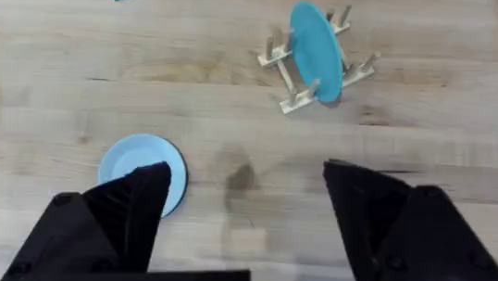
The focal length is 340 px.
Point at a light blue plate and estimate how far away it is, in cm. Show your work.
Pixel: (316, 47)
Endpoints: (303, 2), (328, 101)
Span in pixels = sqrt((328 - 303)**2 + (101 - 2)**2) = 102 px
True span ~ 11.0 cm
Depth = focal length * true span / span in pixels = 340 * 11.0 / 102 = 36.7 cm
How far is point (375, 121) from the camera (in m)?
0.437
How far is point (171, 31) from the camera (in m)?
0.463
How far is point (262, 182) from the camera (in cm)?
43.5
